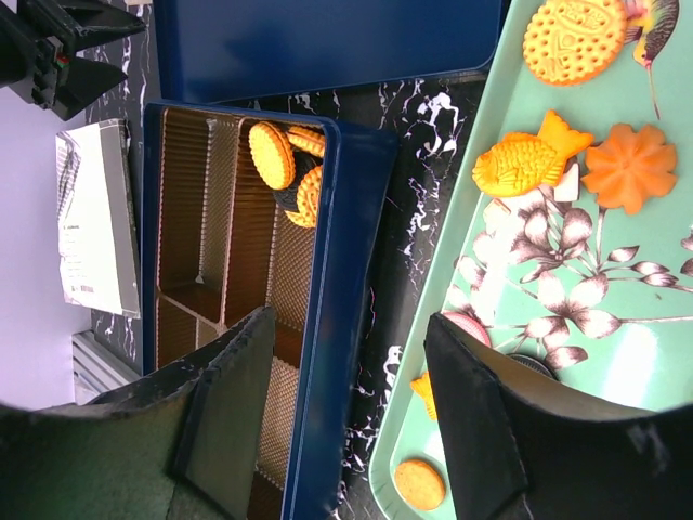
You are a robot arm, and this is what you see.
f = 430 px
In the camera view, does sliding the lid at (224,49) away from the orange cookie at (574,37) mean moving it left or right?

left

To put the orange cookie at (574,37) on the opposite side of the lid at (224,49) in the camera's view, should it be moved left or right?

left

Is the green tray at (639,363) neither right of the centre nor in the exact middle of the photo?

no

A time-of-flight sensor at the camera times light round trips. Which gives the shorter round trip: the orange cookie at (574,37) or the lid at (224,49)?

the orange cookie

